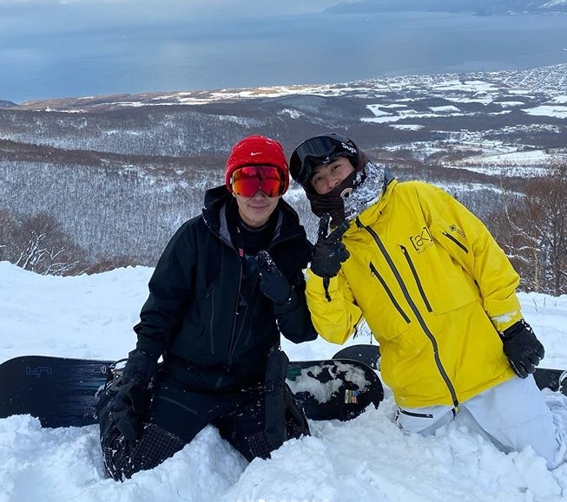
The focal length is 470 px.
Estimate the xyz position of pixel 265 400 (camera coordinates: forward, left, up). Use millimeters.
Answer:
(2523, 97, -799)

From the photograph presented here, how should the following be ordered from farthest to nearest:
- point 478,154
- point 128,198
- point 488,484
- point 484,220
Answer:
point 478,154 → point 128,198 → point 484,220 → point 488,484

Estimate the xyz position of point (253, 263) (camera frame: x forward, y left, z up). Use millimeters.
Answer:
(2578, 160, -66)

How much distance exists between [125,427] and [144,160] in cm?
5118

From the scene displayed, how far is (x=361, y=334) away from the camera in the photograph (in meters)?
5.41

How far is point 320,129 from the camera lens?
71.6 meters

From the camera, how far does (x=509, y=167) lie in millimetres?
48219

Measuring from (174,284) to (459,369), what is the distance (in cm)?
155

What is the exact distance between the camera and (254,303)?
2.61 metres

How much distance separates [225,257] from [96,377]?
4.72ft

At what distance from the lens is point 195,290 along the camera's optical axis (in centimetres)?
264

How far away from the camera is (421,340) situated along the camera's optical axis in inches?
91.4

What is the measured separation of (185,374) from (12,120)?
68905 mm

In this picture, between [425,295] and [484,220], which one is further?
[484,220]

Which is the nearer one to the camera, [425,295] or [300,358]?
[425,295]

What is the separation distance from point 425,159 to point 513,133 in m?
20.3

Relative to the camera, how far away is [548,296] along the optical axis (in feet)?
24.6

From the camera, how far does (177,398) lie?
2.60 meters

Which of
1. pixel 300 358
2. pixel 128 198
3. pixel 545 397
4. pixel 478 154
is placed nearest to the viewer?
pixel 545 397

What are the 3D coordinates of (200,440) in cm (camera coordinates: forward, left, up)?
(246, 43, -98)

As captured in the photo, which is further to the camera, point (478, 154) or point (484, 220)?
point (478, 154)

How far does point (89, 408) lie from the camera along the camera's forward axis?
304cm

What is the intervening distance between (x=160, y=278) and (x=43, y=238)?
23089 millimetres
